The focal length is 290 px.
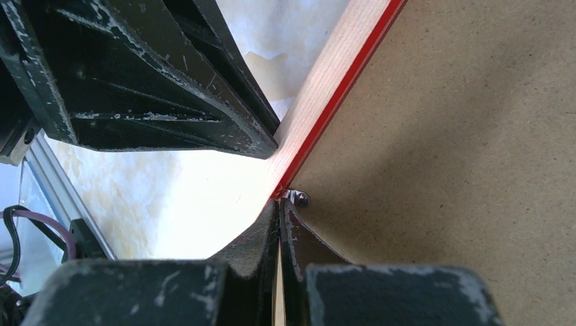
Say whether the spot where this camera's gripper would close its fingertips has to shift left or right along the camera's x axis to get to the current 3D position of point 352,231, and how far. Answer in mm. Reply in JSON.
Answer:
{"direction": "right", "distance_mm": 33}

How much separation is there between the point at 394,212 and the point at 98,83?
11.6 centimetres

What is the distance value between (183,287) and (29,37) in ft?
0.23

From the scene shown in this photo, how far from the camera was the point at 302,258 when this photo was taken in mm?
78

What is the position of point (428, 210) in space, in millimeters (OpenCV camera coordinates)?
(54, 17, 112)

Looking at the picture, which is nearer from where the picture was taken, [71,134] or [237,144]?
[71,134]

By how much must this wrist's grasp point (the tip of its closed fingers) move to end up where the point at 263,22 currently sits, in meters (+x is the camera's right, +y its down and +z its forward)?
(-0.010, -0.101, 0.017)

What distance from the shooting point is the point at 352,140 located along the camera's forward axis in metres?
0.13

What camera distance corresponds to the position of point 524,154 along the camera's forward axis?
94mm

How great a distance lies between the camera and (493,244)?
3.95 inches

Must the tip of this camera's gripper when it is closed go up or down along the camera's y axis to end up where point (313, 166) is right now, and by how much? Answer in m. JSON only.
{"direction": "up", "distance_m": 0.020}

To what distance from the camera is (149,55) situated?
0.07m

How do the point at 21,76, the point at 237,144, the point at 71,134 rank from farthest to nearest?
the point at 237,144
the point at 71,134
the point at 21,76

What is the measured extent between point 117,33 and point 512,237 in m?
0.13

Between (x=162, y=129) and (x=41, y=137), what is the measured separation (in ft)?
1.39

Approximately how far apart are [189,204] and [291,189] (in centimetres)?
10.3

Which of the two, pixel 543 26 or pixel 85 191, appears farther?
pixel 85 191

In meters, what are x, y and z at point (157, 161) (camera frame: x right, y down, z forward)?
(-0.108, -0.002, 0.241)

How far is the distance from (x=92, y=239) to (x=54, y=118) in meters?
0.29

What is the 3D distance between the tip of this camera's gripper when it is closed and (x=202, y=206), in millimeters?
85

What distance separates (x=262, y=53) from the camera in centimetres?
16.8

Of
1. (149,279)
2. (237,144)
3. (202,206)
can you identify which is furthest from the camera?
(202,206)

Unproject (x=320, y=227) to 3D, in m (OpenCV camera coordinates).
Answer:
(0.016, 0.030, 0.141)

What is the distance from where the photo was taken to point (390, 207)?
121 millimetres

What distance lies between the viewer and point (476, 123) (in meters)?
0.10

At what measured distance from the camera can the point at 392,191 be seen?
12.0 centimetres

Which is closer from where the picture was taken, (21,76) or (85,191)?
(21,76)
